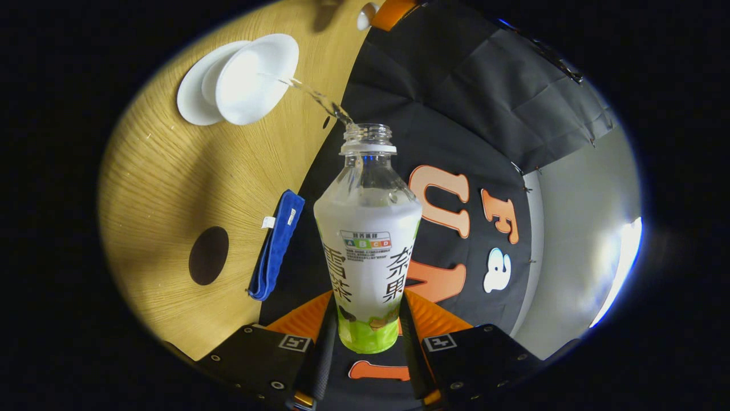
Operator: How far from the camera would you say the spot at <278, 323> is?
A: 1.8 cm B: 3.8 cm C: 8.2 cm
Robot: C
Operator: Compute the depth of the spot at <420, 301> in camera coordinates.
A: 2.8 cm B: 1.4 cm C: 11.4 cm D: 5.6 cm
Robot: C
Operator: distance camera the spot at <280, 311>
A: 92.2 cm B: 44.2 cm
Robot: B
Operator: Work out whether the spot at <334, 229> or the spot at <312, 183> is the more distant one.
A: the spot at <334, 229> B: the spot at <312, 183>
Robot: B
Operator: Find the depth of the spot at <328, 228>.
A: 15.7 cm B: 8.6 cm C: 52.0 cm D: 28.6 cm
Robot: B
